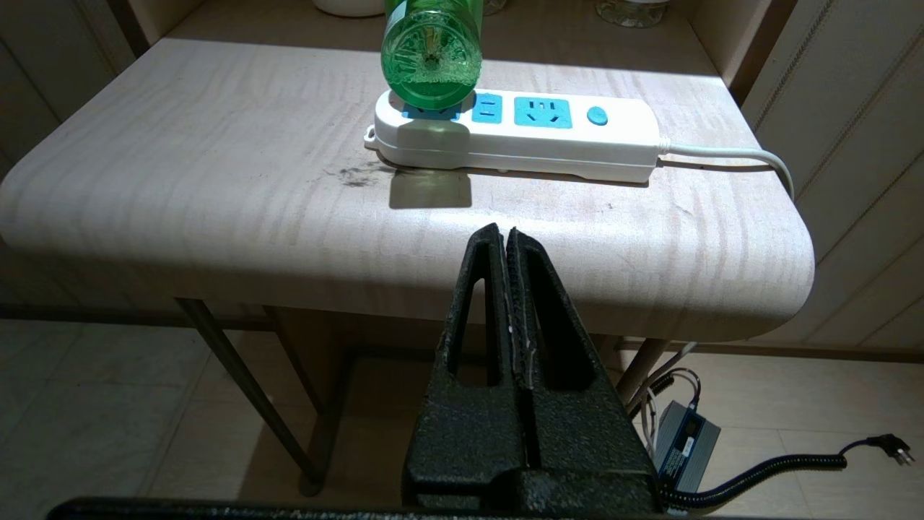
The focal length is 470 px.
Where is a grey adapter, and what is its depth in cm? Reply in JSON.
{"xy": [686, 448], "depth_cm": 98.7}
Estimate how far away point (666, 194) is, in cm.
28.6
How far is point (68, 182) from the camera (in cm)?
27.8
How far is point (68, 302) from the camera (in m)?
1.221
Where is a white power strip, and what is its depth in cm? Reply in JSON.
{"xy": [548, 138], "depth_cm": 26.9}
